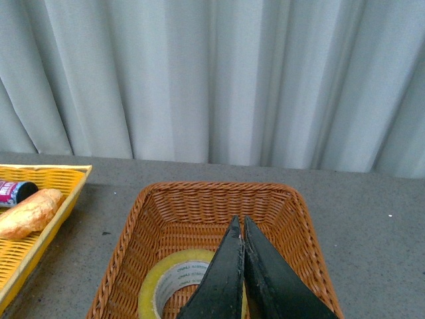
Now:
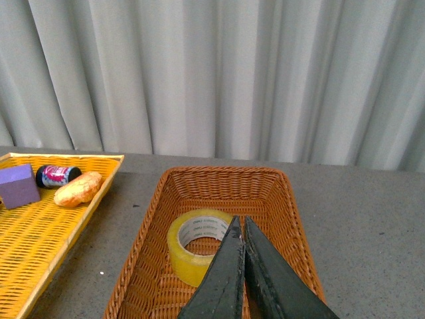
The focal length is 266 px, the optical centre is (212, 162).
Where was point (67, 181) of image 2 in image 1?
[15, 201]
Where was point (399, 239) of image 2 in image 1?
out of view
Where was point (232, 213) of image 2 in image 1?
hidden
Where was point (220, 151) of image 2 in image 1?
[214, 156]
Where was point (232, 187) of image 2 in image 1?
[230, 208]
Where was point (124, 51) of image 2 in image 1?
[88, 30]
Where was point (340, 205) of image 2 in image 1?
[367, 229]
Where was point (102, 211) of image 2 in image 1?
[61, 242]
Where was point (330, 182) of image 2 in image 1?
[350, 195]
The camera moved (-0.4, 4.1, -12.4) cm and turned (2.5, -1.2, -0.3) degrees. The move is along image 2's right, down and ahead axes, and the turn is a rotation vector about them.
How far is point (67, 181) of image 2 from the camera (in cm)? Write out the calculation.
In image 1: (15, 201)
Lens distortion: small
Without the rotation = (15, 201) rotated by (-2.5, 1.2, 0.3) degrees = (22, 211)
Parallax in x = 22 - 67 = -45 px
Pixels from centre = 22 - 212 = -190 px
Depth = (focal length · move right - pixels from centre · move ahead) / parallax = (266 · (-0.4) - (-190) · (-12.4)) / (-45) = (-106.4 - 2356) / (-45) = -2462.4 / (-45) = 54.7 cm
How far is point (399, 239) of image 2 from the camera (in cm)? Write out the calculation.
In image 1: out of view, so can't triangulate
Depth by eye ≈ 45.8 cm
